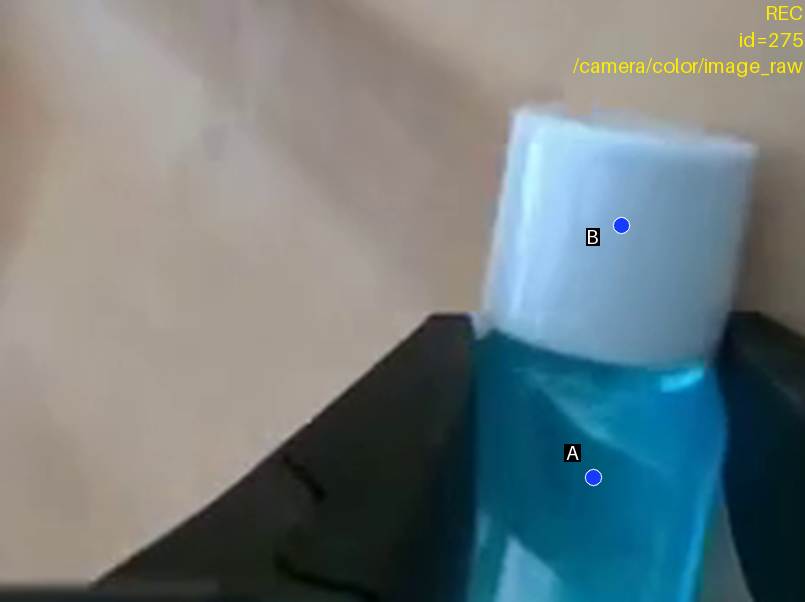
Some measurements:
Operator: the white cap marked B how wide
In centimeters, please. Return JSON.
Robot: {"result_cm": 2.3}
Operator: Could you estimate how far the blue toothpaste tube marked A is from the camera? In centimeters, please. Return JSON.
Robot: {"result_cm": 10.0}
